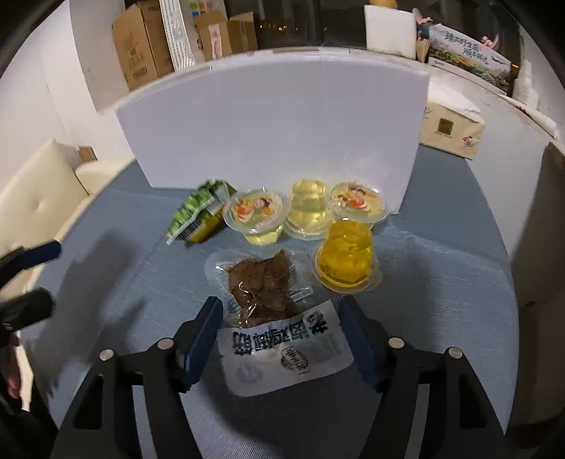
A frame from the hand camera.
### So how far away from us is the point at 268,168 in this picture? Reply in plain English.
The camera is 16.9 centimeters from the point at 268,168.

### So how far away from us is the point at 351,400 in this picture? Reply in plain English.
The camera is 9.0 centimeters from the point at 351,400.

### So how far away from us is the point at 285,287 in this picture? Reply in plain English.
The camera is 12.2 centimeters from the point at 285,287.

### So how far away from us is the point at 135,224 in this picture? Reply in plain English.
The camera is 20.0 centimeters from the point at 135,224.

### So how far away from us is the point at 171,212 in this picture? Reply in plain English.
The camera is 20.2 centimeters from the point at 171,212.

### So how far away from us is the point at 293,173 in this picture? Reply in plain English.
The camera is 16.6 centimeters from the point at 293,173.

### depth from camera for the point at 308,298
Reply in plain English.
Its depth is about 13.2 centimeters.

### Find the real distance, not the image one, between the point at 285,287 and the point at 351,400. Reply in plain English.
approx 7.6 centimeters

